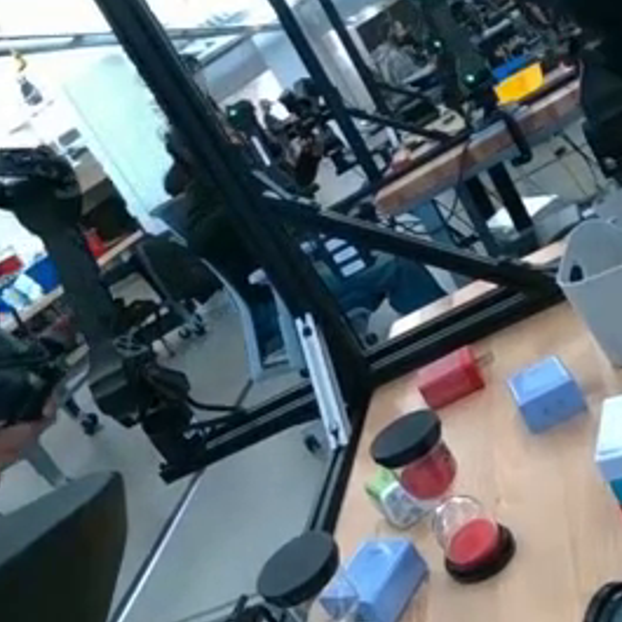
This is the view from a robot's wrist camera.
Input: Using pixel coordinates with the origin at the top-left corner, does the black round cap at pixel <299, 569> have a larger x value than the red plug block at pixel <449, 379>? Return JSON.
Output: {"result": "no"}
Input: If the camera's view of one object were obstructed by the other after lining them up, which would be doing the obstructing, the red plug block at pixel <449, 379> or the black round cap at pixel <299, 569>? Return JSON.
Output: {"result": "the black round cap"}
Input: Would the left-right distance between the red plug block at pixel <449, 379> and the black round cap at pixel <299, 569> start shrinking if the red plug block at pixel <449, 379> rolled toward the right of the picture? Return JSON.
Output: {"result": "no"}
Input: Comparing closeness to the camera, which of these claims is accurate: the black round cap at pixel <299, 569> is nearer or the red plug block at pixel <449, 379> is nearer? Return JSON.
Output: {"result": "the black round cap is nearer"}
